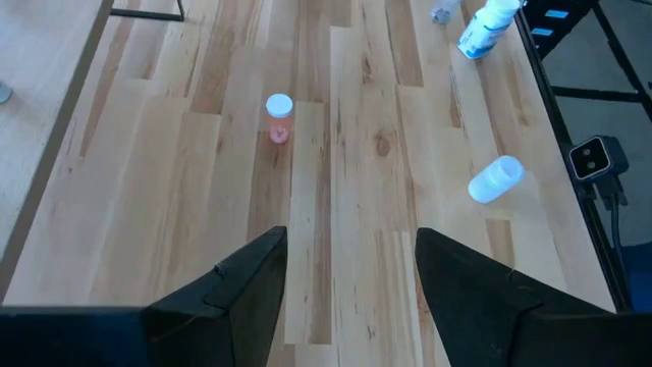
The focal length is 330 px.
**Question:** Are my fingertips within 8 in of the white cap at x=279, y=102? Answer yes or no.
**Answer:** no

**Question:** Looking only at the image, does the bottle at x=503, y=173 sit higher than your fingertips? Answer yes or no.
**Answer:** yes

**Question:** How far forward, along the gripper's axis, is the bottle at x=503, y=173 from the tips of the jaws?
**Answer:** 9.1 in

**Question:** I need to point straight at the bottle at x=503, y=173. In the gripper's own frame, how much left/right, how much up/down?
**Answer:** 6.8 in right; 1.9 in down

